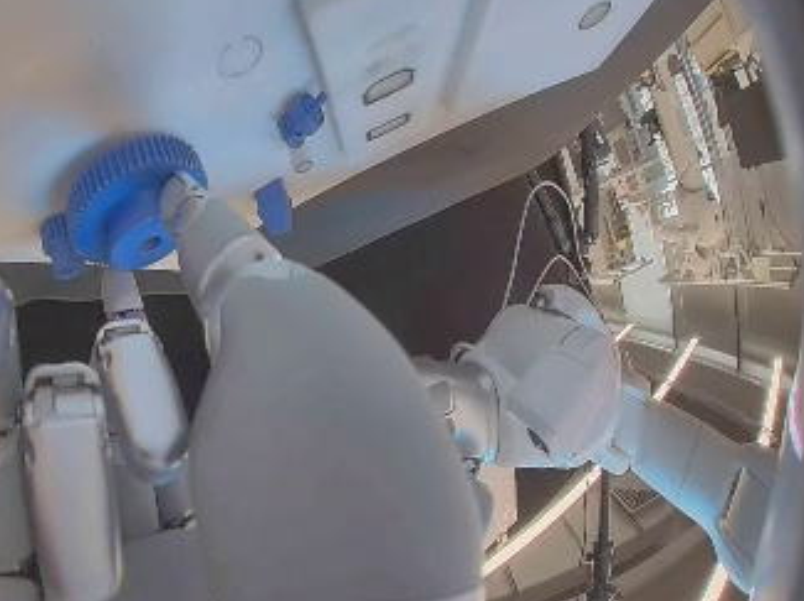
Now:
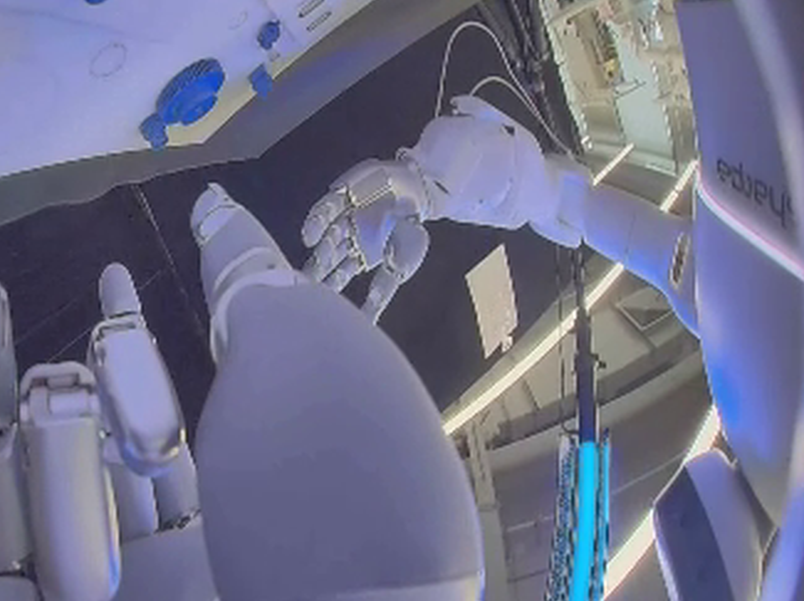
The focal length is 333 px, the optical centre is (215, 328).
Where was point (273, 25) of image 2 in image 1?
[312, 102]
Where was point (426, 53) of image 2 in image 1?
[468, 218]
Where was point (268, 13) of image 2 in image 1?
[308, 65]
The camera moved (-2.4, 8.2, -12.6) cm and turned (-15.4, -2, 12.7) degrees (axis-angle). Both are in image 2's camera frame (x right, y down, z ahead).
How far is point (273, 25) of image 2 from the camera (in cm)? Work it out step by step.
Match in image 1: (312, 102)
Lens distortion: too large to triangulate
Estimated depth ~ 22.1 cm
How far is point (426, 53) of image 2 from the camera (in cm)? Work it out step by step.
Match in image 1: (468, 218)
Lens distortion: too large to triangulate
Estimated depth ~ 57.2 cm
